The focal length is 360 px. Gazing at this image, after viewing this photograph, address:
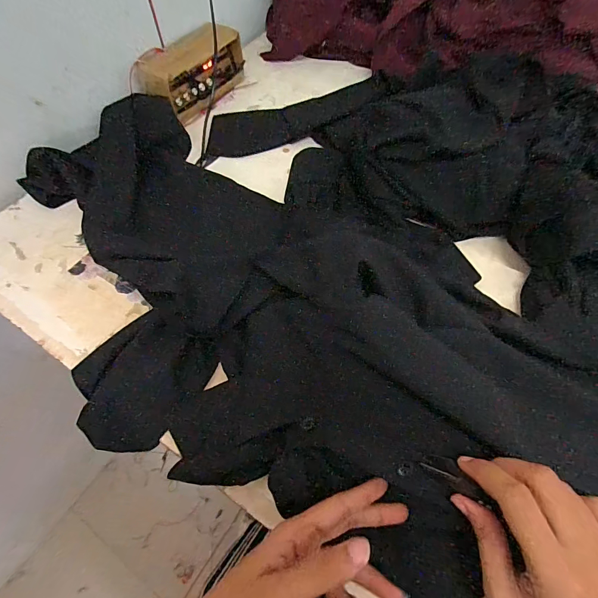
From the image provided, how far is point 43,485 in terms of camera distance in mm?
954

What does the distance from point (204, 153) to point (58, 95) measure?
0.680ft

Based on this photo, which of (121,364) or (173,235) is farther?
(173,235)

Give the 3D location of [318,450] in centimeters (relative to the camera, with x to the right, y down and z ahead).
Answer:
(1.8, 13.4, 32.2)

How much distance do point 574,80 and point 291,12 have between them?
482 millimetres

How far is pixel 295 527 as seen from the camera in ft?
0.82

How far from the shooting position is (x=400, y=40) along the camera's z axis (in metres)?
0.61

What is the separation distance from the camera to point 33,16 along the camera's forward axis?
0.46 m

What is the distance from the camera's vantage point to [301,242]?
423 millimetres

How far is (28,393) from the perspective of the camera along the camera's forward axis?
843mm

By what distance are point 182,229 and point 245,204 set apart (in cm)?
9.4

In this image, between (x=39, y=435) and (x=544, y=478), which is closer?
(x=544, y=478)

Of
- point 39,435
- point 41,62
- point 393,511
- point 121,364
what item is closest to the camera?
point 393,511

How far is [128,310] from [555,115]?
24.81 inches

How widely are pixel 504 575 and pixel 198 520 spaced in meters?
0.89

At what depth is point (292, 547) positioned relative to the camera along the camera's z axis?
24.1 cm

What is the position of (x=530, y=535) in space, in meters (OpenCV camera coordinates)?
(0.127, 0.130, 0.200)

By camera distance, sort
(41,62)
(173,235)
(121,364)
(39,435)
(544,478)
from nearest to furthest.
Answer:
(544,478)
(121,364)
(173,235)
(41,62)
(39,435)

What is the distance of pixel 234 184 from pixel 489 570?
48.8 centimetres

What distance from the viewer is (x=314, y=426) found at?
33.1 centimetres

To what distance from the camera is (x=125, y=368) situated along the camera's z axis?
383 millimetres

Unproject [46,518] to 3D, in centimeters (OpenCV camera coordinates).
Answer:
(-68.3, 59.3, 98.4)
